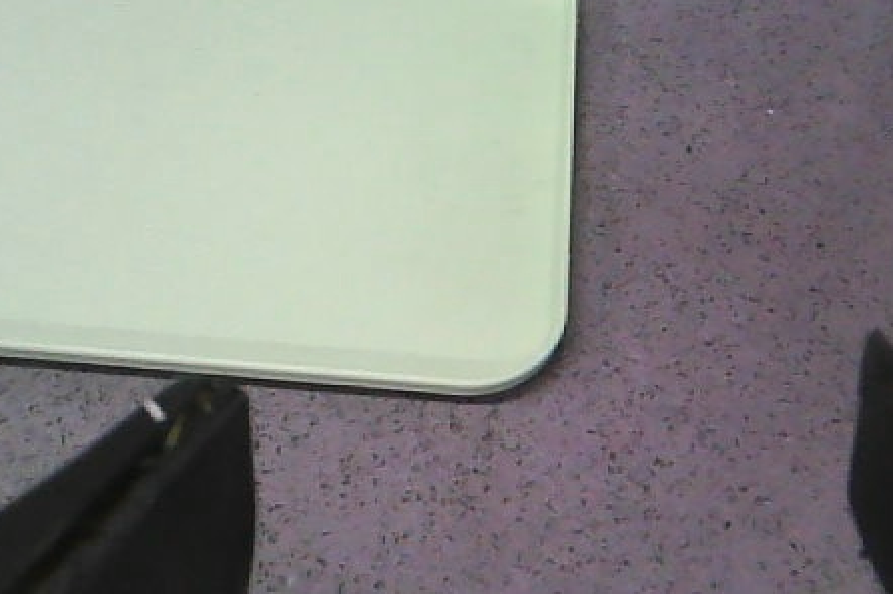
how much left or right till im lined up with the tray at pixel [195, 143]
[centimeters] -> left: 14.0
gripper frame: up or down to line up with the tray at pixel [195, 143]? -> down
